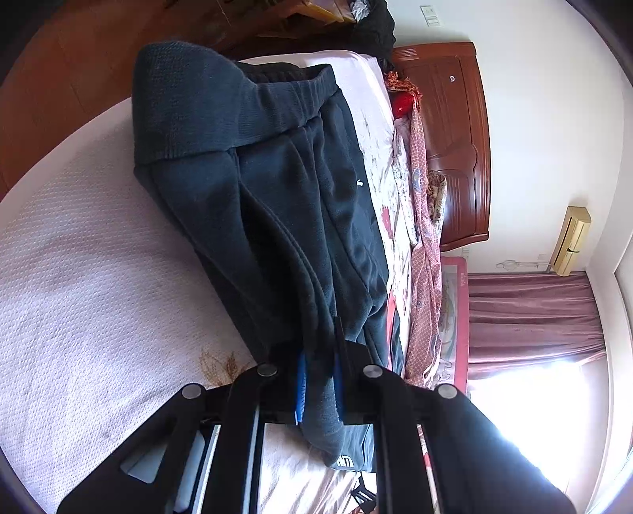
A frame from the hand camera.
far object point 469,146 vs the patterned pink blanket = point 469,146
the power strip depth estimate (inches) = Not visible
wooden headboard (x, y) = 455,131
